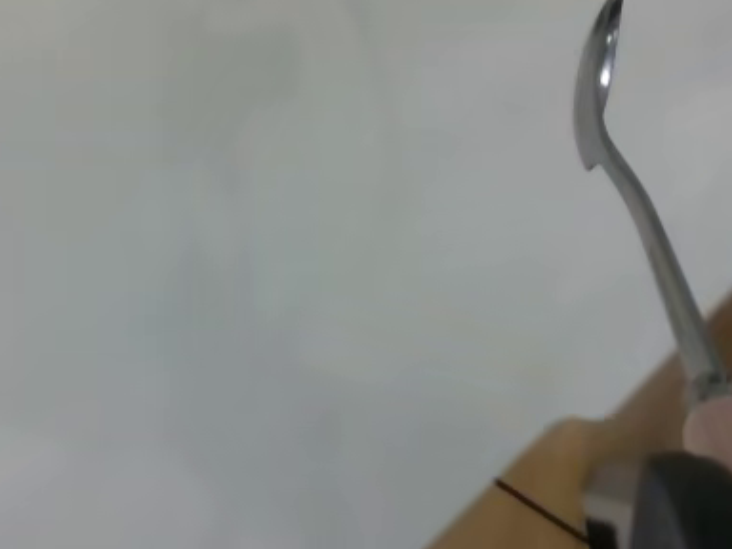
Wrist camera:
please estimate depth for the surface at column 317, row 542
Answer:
I'd say 434 mm.
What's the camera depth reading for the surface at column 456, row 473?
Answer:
502 mm or so.
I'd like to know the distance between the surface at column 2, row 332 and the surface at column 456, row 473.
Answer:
Best guess: 238 mm.
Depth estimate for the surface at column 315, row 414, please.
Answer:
That's 427 mm.
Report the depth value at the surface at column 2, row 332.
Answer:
Roughly 321 mm.
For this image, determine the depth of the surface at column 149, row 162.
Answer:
I'd estimate 357 mm.
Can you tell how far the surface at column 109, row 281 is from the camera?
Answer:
Approximately 349 mm.
